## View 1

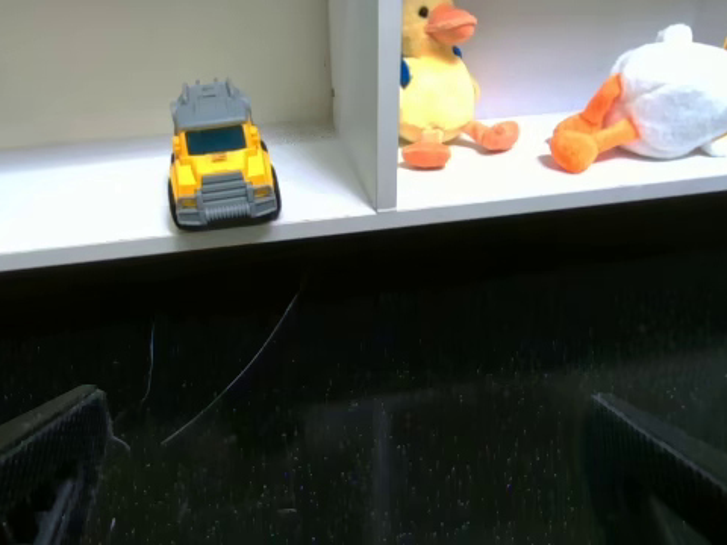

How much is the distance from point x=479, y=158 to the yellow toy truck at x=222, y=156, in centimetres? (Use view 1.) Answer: 19.0 cm
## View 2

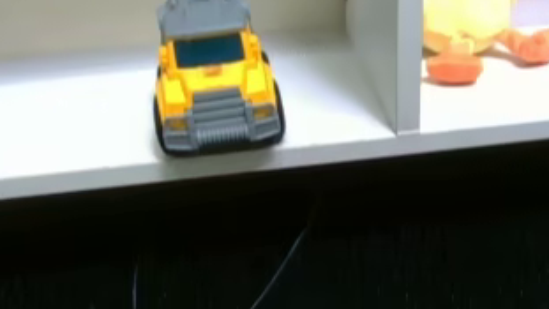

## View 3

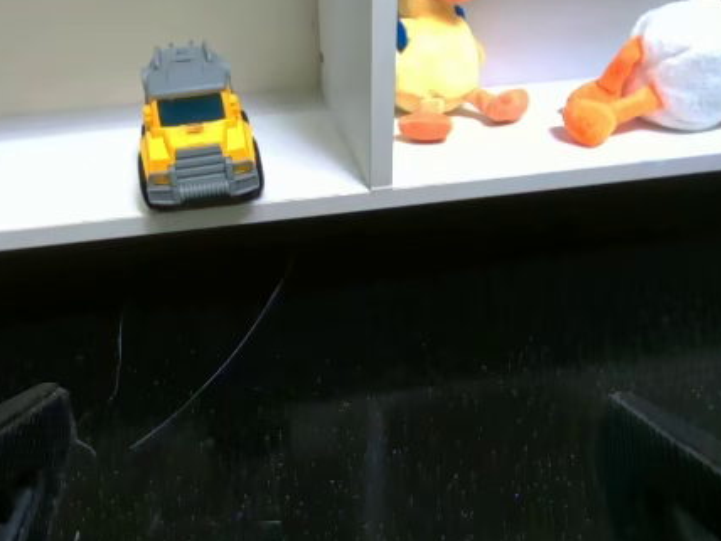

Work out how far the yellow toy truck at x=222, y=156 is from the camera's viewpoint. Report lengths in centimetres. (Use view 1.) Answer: 26.6 cm
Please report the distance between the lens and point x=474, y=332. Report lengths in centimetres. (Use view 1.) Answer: 36.1 cm
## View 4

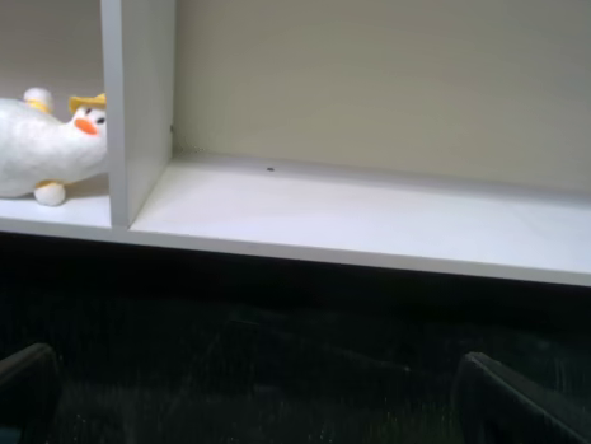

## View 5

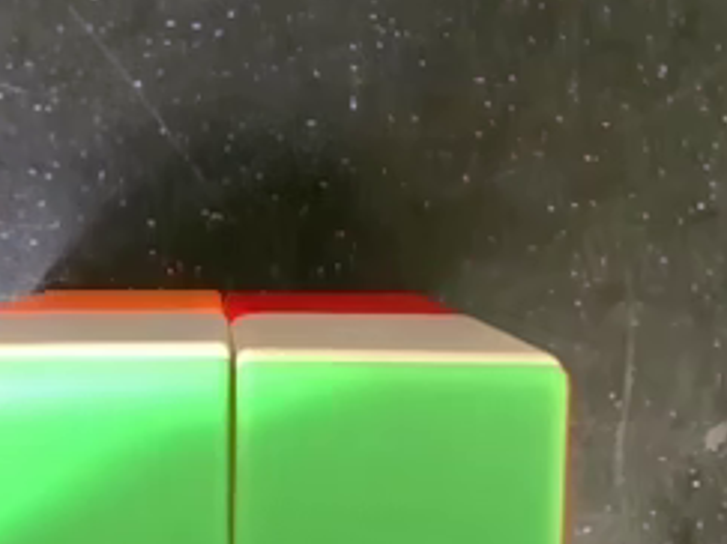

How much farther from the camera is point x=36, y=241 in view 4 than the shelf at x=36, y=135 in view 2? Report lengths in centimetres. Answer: 9.3 cm
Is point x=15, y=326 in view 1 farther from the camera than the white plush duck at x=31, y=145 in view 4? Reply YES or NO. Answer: YES
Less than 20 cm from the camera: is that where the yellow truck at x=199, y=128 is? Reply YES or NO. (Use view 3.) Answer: NO
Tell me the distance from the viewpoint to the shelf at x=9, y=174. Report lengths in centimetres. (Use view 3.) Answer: 32.4 cm
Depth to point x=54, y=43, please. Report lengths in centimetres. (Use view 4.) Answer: 37.3 cm
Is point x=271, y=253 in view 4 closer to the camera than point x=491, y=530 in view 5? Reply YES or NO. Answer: NO
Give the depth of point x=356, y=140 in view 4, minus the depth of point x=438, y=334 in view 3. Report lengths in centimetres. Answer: 11.6 cm
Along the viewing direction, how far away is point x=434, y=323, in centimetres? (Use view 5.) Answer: 9.4 cm
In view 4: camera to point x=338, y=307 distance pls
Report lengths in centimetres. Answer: 40.9 cm
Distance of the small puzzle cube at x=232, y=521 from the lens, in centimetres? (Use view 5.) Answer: 7.5 cm
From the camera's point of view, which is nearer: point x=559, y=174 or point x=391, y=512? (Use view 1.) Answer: point x=391, y=512
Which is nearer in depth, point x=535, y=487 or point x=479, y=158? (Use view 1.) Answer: point x=535, y=487
